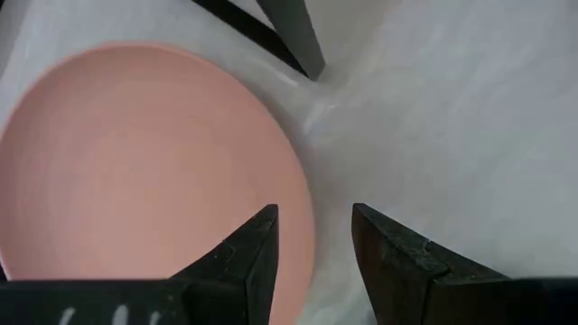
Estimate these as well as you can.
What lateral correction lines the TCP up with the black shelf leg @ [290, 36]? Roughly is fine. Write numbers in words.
one centimetre to the left

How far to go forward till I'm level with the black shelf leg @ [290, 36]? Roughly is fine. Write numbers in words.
three centimetres

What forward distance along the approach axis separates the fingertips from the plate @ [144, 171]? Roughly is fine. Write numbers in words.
nine centimetres

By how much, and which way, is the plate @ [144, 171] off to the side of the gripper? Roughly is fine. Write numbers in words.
eleven centimetres to the left

